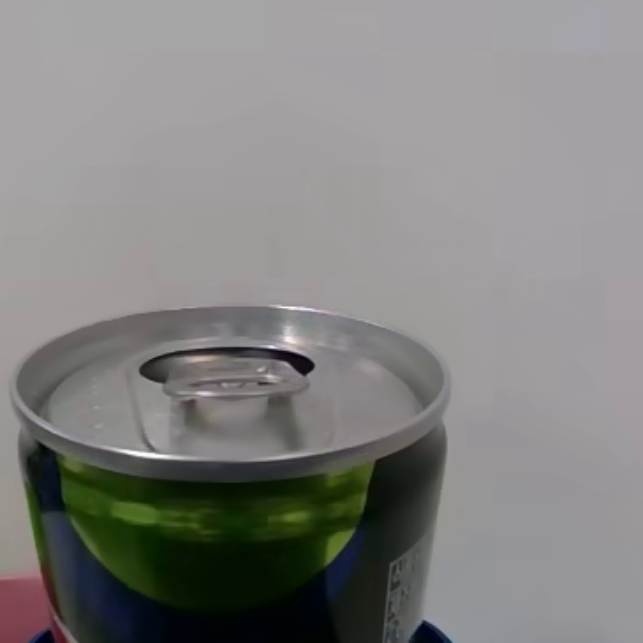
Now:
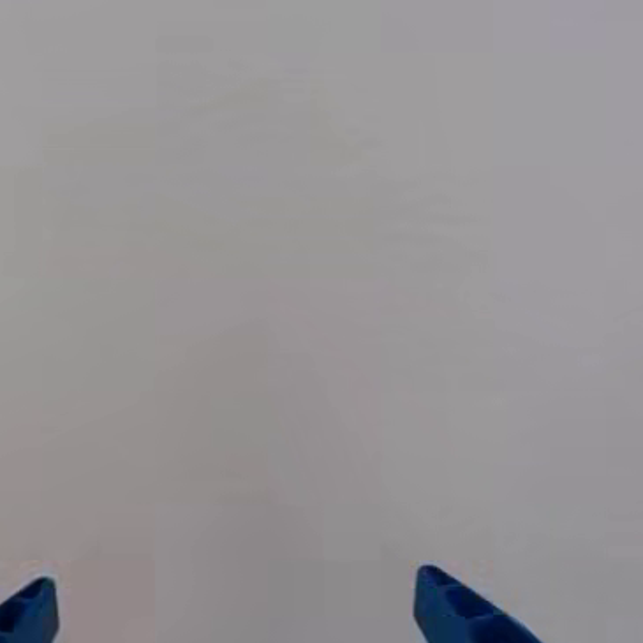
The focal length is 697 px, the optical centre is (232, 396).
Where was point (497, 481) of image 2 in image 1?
[463, 444]
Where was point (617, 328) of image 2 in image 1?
[536, 329]
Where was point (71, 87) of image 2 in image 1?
[157, 170]
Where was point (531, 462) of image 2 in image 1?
[485, 428]
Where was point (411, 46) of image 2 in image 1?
[388, 143]
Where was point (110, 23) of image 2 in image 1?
[185, 128]
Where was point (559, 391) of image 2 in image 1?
[500, 376]
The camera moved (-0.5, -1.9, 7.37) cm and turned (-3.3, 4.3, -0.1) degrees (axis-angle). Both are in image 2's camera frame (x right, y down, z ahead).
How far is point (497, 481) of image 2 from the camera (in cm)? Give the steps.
In image 1: (463, 444)
Lens distortion: small
With the camera's turn undone = (463, 444) rotated by (3.3, -4.3, 0.1) degrees = (406, 404)
Parallax in x = 406 − 497 = -91 px
Pixels from centre = 406 − 232 = 174 px
Depth = (focal length × move right − pixels from centre × move ahead) ÷ parallax = (697 × (-0.5) − 174 × 7.37) ÷ (-91) = (-348.5 − 1282.38) ÷ (-91) = -1630.88 ÷ (-91) = 17.9 cm
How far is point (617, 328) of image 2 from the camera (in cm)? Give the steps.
In image 1: (536, 329)
Lens distortion: small
With the camera's turn undone = (536, 329) rotated by (3.3, -4.3, 0.1) degrees = (478, 291)
Parallax in x = 478 − 617 = -139 px
Pixels from centre = 478 − 232 = 246 px
Depth = (focal length × move right − pixels from centre × move ahead) ÷ parallax = (697 × (-0.5) − 246 × 7.37) ÷ (-139) = (-348.5 − 1813.02) ÷ (-139) = -2161.52 ÷ (-139) = 15.6 cm
